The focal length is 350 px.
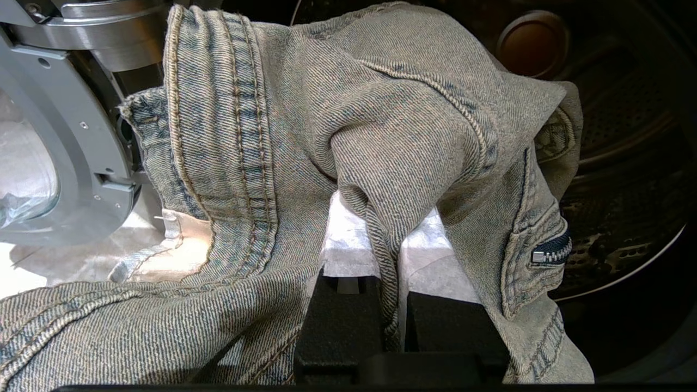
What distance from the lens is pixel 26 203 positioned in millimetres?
377

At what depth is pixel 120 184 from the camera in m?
0.368

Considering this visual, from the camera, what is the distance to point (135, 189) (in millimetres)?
376

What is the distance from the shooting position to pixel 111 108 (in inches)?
11.80

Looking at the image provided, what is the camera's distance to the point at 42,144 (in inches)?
12.82
